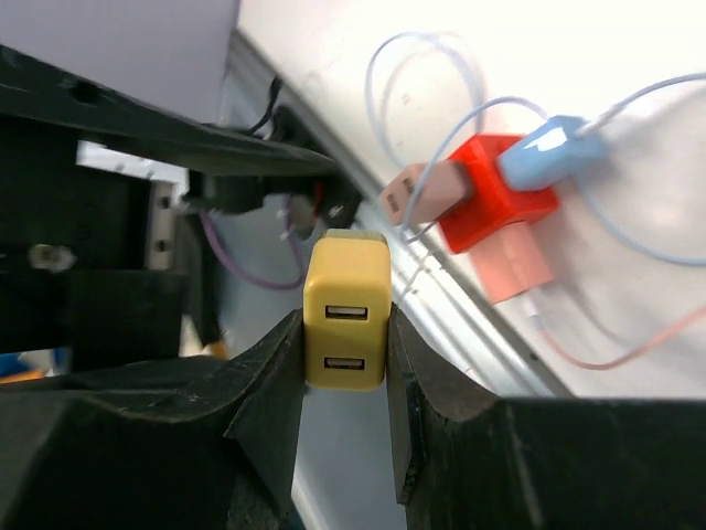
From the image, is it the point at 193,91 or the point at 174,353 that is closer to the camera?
the point at 174,353

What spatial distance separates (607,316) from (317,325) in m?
0.232

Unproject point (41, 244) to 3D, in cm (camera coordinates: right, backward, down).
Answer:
(-11.8, -15.7, -0.7)

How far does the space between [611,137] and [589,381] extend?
16.1 cm

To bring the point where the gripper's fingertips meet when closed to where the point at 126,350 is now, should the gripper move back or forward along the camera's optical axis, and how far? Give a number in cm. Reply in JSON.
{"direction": "forward", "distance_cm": 3.2}

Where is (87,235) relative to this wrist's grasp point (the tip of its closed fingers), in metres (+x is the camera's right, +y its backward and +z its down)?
(-0.104, -0.022, -0.029)

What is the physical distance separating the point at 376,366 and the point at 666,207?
0.232 metres

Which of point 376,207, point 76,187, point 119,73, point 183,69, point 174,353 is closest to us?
point 76,187

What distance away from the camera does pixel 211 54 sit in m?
0.661

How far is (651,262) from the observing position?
25.3cm

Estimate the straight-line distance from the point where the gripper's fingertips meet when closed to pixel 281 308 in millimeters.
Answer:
540

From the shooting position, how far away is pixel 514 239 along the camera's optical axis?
27.3 centimetres

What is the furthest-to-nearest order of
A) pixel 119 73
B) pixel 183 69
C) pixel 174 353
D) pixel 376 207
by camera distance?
pixel 183 69, pixel 119 73, pixel 376 207, pixel 174 353

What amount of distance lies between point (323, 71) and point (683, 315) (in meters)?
0.414

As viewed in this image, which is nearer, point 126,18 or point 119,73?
point 126,18

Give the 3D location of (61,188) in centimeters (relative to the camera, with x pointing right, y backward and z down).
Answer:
(-11.1, -15.9, -2.8)

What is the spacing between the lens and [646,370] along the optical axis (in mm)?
264

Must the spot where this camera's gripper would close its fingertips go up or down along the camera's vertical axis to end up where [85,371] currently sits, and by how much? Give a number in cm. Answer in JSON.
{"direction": "down", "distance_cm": 2.4}

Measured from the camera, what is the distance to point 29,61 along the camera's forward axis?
0.131m

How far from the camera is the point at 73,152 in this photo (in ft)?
0.524

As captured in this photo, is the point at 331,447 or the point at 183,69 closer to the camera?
the point at 331,447

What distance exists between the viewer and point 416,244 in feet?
1.348

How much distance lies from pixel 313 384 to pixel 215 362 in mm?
114

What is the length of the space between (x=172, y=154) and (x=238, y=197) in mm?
297

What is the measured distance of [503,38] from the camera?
306mm

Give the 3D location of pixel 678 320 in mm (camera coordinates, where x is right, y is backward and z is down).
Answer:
(183, -246, 33)

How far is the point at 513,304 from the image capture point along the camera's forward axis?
336 mm
